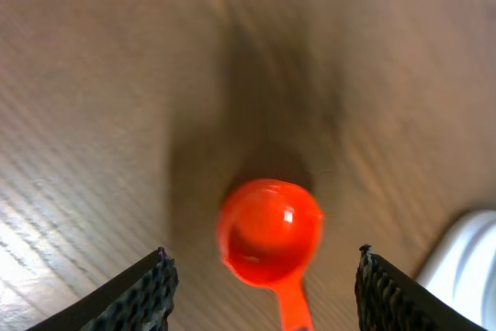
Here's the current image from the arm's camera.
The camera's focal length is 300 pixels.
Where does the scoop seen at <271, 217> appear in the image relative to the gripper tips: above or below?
The scoop seen at <271, 217> appears above the gripper tips in the image.
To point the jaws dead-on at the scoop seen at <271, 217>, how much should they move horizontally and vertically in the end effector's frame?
The sideways and vertical offset from the gripper's axis to the scoop seen at <271, 217> is 0.3 cm to the right and 5.1 cm down.
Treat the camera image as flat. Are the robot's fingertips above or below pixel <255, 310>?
The robot's fingertips appear above pixel <255, 310> in the camera image.
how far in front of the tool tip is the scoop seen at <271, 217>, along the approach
I'd say 10.0 cm.
